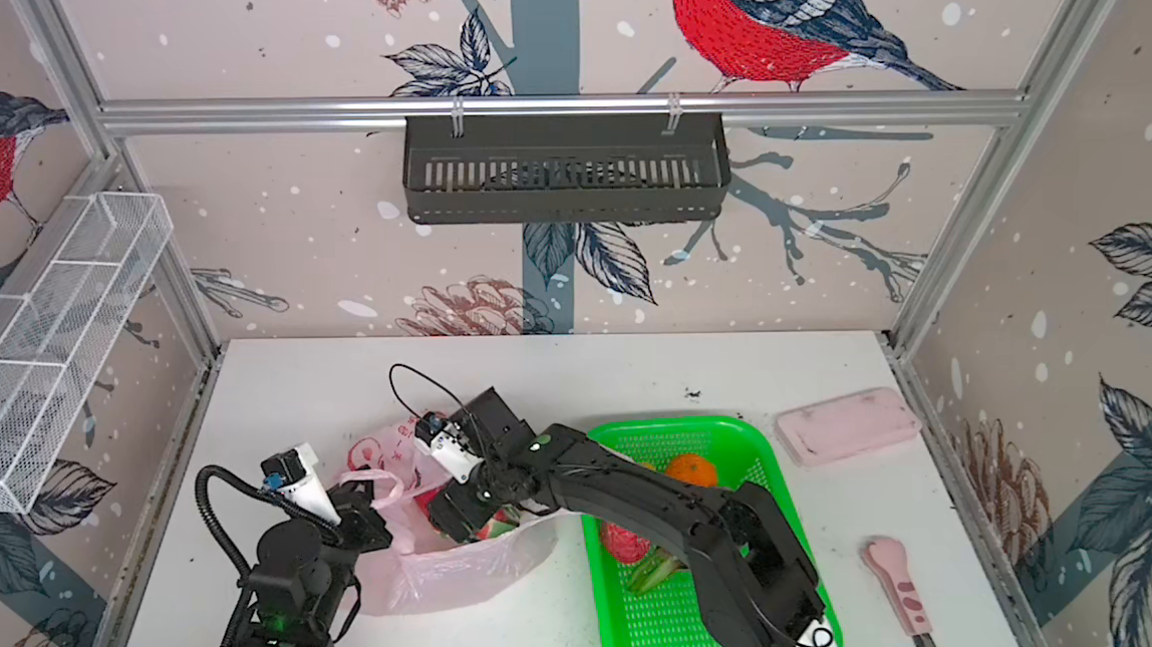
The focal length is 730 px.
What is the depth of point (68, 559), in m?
0.916
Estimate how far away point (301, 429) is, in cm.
114.8
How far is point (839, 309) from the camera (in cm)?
124.8
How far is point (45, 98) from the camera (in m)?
0.895
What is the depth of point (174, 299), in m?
1.195
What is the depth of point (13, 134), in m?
0.846
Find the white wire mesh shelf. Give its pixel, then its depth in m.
(9, 433), 0.727 m
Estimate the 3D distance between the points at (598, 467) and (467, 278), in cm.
60.4
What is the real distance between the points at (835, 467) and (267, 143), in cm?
95.0
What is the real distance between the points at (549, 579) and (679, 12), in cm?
74.0
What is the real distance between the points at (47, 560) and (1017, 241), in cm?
132.3
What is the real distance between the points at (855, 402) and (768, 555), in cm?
60.3
